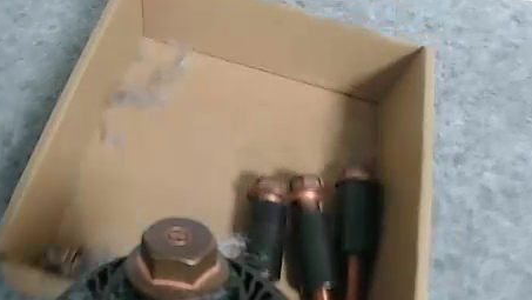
In this shot, the vertical image direction of the copper-coloured hex-head bolt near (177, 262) with respect to the cardboard box near (269, 88) is down.
With the cardboard box near (269, 88) as the reference, the copper-coloured hex-head bolt lies to the left in the picture.
the depth move for the cardboard box near (269, 88) to reach the copper-coloured hex-head bolt, relative to the camera, is closer
